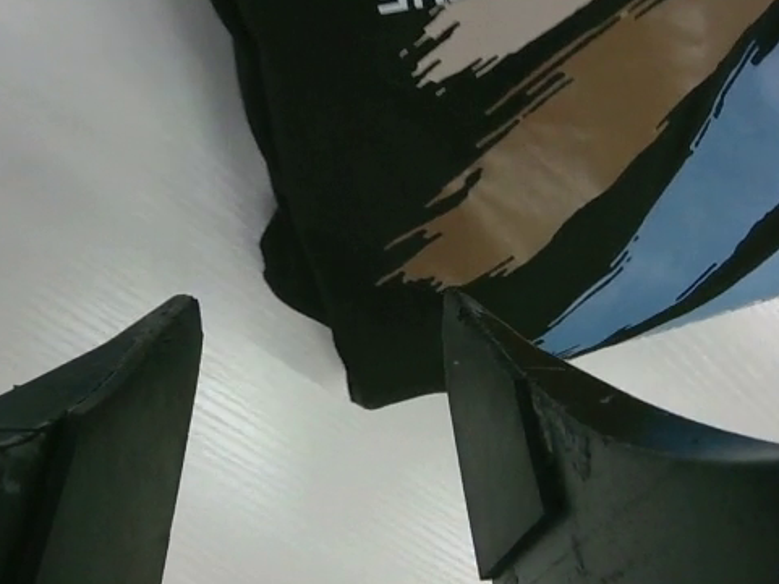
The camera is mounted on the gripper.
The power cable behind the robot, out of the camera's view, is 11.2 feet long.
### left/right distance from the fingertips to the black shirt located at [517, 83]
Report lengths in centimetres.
5.9 cm to the right

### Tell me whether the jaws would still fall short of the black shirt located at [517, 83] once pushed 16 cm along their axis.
no

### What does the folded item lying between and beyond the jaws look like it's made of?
It looks like it's made of fabric.

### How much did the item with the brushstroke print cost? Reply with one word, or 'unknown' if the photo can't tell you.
Unknown

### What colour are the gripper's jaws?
The gripper's jaws are a dark, blackish grey.

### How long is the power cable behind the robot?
11.2 feet

